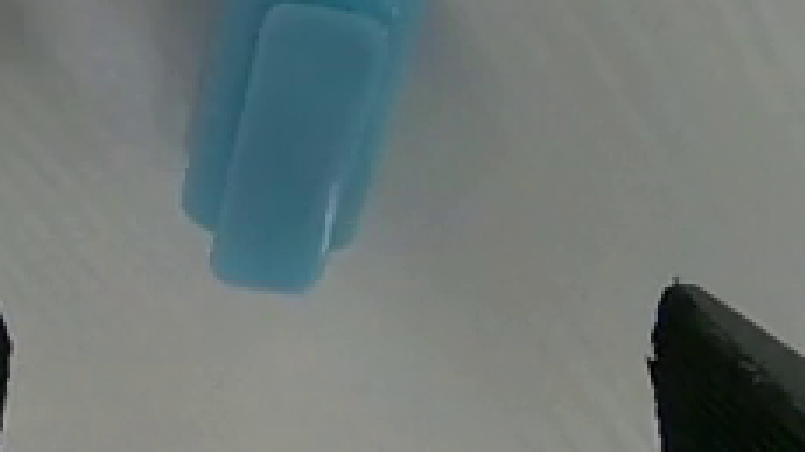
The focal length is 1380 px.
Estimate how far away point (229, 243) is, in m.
0.177
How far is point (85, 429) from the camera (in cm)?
21.3
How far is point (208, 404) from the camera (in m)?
0.212
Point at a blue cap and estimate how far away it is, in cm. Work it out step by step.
Location: (327, 1)
Edges: (204, 89), (385, 129)
Size in pixels = √((385 − 204)² + (129 − 89)²) = 185 px
Actual size ≈ 2.3 cm
Depth = focal length × actual size / size in pixels = 1380 × 2.3 / 185 = 17.2 cm
